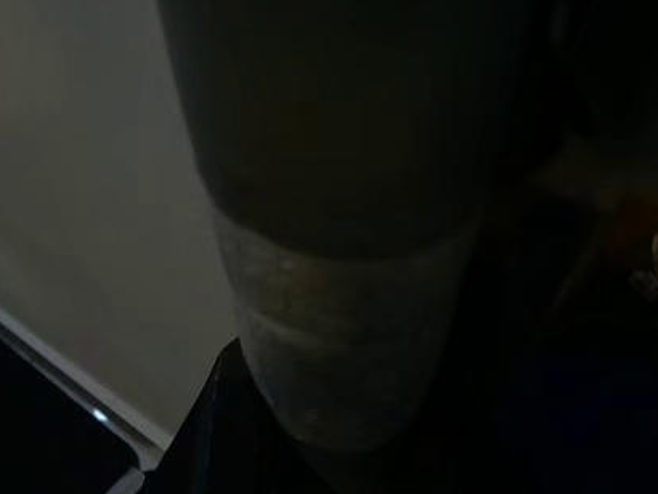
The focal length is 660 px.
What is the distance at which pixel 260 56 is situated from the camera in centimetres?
7.4

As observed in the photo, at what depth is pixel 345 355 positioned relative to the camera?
63 millimetres

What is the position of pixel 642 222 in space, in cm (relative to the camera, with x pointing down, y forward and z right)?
(-3.1, 85.7, 40.1)

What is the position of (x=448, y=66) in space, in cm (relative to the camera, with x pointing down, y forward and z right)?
(-2.0, 7.4, 1.3)

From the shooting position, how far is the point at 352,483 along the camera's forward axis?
3.09 inches

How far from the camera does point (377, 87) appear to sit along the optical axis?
0.073 m

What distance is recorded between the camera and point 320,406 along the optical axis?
68 mm

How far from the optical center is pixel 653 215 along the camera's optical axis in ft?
2.787

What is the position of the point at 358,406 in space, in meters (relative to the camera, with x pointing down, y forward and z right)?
(0.017, 0.067, 0.003)

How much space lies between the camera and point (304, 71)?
73mm

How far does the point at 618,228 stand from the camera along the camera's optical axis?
867 millimetres

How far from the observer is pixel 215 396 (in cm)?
7.1

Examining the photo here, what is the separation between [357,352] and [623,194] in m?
0.870
